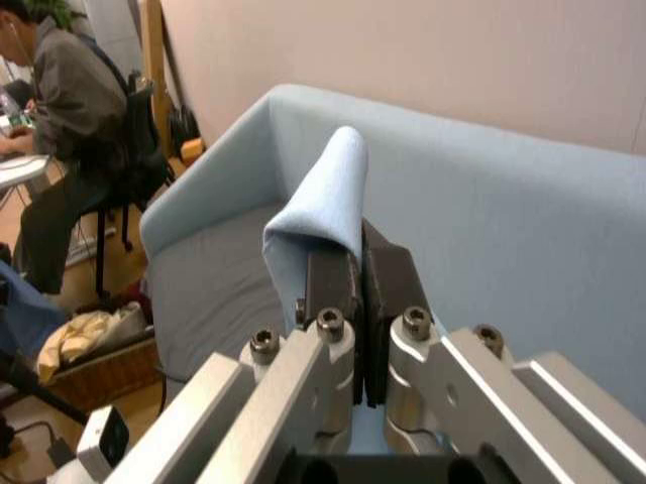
If I'm looking through this camera, how far away is the spot at (81, 108)? A rough figure will do. Use a full sentence. -> Measured from the camera, the spot at (81, 108) is 1468 millimeters away.
How far away from the viewer does the spot at (58, 351) sit? A rough figure will do. Use a full sentence. -> The distance from the camera to the spot at (58, 351) is 1178 millimeters.
depth of the spot at (614, 274)
A rough figure will do. Use a full sentence. -> The image puts the spot at (614, 274) at a depth of 466 millimeters.
